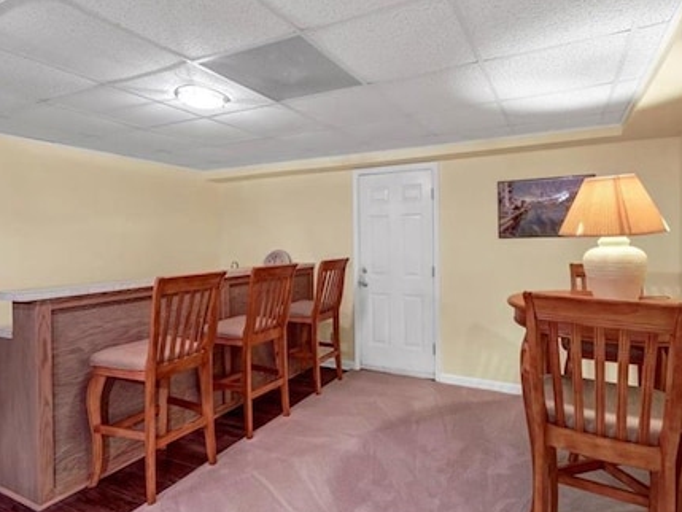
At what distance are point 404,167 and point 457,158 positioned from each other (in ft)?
1.73

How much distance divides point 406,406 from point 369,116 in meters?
2.20

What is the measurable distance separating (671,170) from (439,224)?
6.01ft

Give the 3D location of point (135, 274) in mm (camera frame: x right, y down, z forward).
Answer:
(-1969, 161, 4239)

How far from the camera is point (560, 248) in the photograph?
10.4 feet

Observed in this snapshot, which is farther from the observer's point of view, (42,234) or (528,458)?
(42,234)

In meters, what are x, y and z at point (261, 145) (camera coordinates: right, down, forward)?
(-0.67, -0.97, 3.61)

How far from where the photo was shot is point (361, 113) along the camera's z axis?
2.68m

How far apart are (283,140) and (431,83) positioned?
5.31ft

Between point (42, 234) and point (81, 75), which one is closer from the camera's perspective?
point (81, 75)

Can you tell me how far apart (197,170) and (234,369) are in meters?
2.53

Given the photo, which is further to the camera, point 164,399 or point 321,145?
point 321,145

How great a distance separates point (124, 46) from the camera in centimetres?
181

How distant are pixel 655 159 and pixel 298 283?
320cm

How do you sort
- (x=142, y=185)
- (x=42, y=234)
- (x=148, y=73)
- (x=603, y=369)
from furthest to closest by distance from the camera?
(x=142, y=185), (x=42, y=234), (x=148, y=73), (x=603, y=369)

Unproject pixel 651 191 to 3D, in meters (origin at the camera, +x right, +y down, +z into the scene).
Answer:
(2.36, -0.49, 2.86)

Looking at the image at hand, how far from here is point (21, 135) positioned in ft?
10.9

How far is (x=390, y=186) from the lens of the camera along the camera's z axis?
397 centimetres

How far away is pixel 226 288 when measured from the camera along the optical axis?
3148 mm

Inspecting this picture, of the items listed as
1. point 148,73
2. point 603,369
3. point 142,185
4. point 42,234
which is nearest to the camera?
point 603,369

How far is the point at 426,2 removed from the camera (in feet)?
4.57

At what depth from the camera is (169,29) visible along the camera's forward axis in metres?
1.64

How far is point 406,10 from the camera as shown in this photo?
4.75 feet
